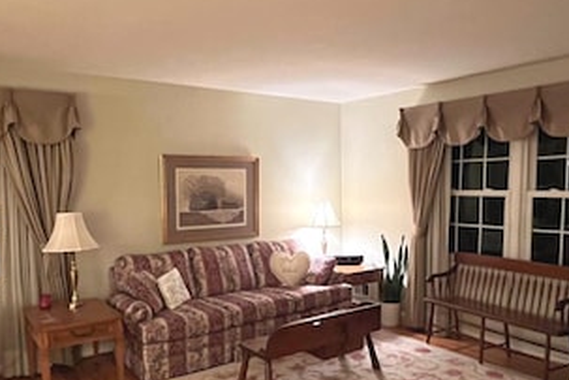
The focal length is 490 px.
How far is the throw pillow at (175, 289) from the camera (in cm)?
424.6
